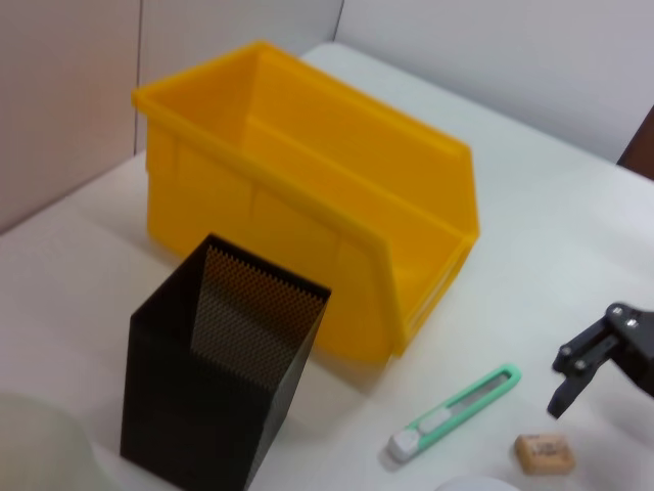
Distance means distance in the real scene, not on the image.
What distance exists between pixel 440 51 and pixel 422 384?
518mm

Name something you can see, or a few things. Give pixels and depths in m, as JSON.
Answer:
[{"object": "holder", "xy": [221, 372], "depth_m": 0.268}]

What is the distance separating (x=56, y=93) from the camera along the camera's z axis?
430 millimetres

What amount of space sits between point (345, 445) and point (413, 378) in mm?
77

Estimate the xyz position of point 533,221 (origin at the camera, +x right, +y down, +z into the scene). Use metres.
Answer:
(0.211, -0.026, 0.618)

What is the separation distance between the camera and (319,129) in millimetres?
485

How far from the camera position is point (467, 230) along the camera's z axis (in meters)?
0.465

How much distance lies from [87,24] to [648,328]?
400mm

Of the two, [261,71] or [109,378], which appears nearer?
[109,378]

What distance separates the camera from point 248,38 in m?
0.630

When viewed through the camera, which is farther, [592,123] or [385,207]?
[592,123]

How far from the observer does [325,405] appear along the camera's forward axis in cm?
39.8

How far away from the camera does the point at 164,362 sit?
27.7 centimetres

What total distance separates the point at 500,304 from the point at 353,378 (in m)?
0.163

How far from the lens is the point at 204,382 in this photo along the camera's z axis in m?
0.276

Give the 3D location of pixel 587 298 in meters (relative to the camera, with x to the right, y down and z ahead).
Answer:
(0.232, 0.044, 0.546)

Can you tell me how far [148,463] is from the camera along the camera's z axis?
333 mm

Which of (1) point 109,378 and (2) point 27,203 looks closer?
(1) point 109,378
